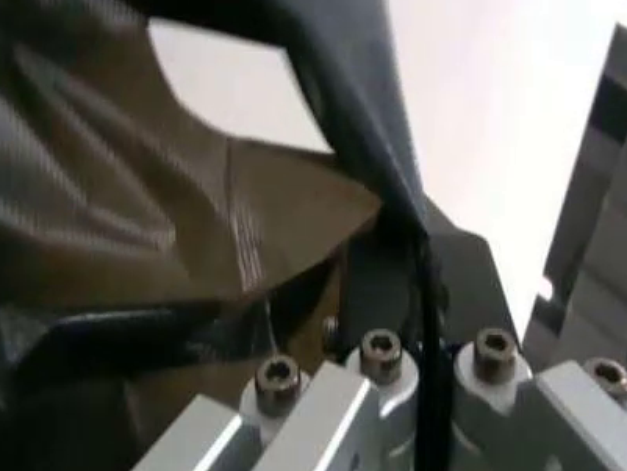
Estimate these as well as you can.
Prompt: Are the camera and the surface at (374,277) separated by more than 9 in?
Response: No.

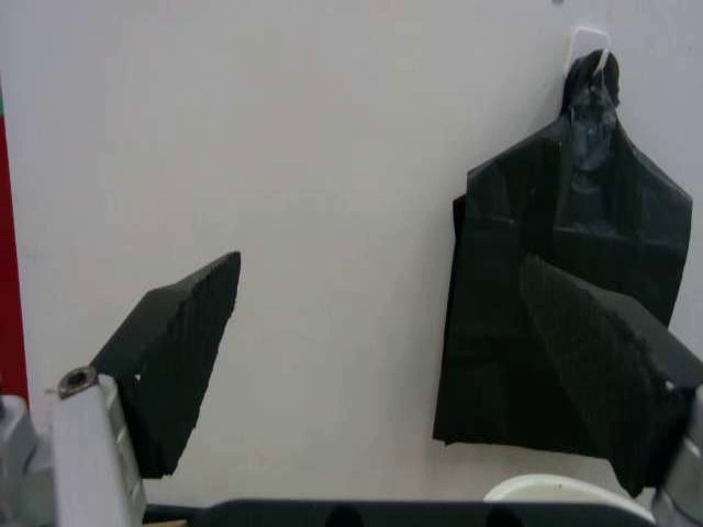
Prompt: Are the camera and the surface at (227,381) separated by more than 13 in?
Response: Yes.

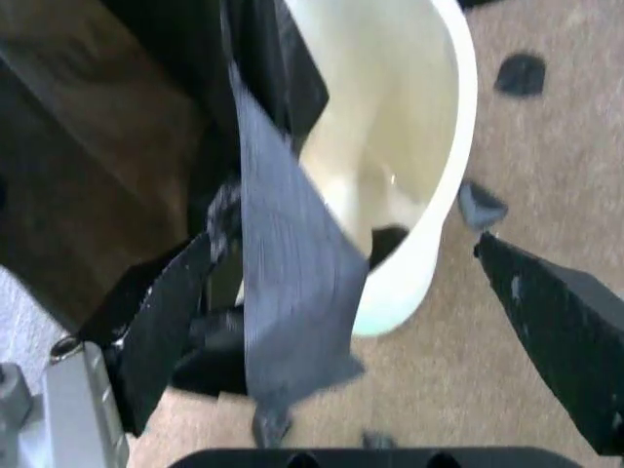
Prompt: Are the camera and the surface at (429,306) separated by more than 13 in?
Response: Yes.

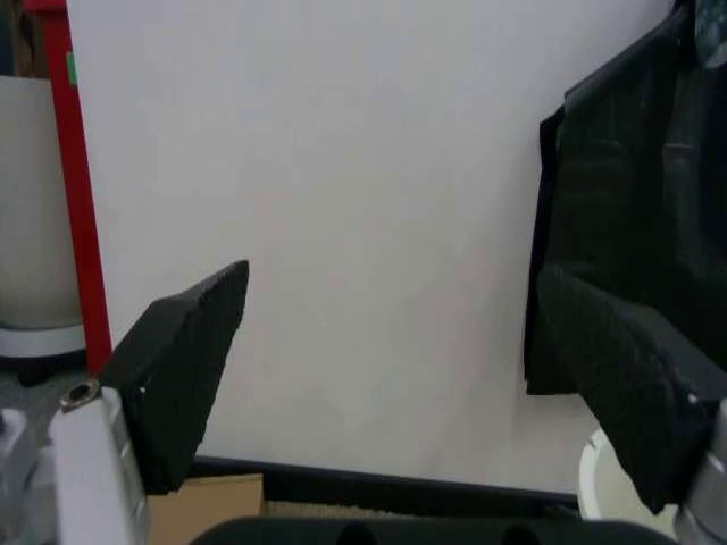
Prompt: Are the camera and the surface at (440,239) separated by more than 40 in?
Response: No.

